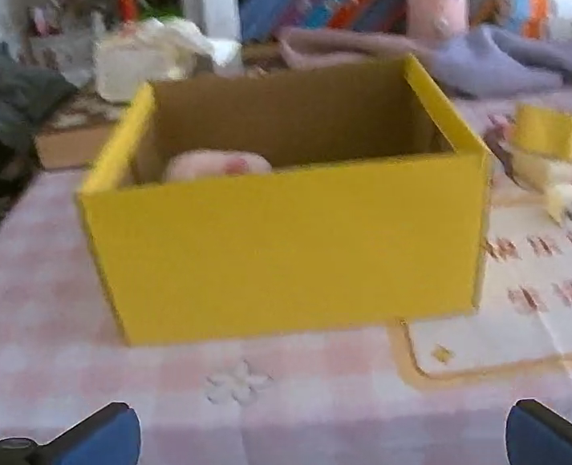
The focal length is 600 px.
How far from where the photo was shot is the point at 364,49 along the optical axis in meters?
0.729

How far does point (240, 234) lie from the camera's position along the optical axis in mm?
344

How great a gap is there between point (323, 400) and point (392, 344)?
63mm

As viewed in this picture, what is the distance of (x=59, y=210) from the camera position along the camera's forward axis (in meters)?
0.573

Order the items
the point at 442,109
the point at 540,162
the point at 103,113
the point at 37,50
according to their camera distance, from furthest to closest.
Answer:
the point at 37,50 → the point at 103,113 → the point at 540,162 → the point at 442,109

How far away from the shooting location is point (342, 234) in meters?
0.346

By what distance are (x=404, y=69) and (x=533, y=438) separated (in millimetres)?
437

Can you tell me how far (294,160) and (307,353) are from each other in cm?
22.2

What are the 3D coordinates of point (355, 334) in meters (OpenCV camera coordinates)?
(0.045, 0.066, 0.382)

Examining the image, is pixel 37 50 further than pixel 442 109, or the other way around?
pixel 37 50

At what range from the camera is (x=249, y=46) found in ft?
2.841

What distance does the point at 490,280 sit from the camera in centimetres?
41.5

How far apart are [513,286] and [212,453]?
23.7 centimetres

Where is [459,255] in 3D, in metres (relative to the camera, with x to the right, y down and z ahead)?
(0.106, 0.014, 0.359)

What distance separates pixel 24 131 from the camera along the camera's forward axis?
75.2cm

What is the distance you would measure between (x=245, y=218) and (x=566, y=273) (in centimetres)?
24.4

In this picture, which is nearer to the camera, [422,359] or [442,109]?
[422,359]

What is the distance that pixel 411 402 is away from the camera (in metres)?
0.329

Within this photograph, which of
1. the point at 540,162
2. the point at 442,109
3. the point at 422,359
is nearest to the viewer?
the point at 422,359

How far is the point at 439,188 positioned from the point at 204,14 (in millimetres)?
563

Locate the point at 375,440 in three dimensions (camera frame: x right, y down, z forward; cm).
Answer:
(5.1, 11.9, 32.7)

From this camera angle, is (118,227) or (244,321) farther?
(244,321)

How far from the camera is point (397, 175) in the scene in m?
0.327
